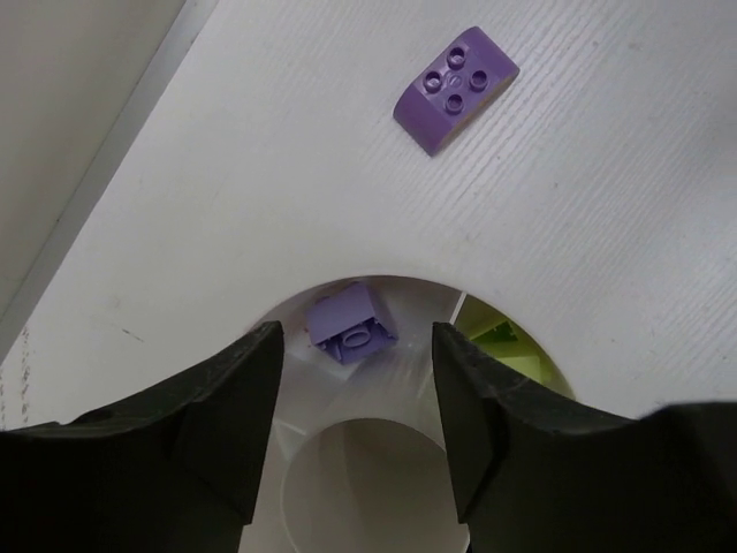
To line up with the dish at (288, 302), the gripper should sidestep left.
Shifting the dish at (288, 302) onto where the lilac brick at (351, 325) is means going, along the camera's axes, 39 millimetres right, 8 millimetres down and 61 millimetres back.
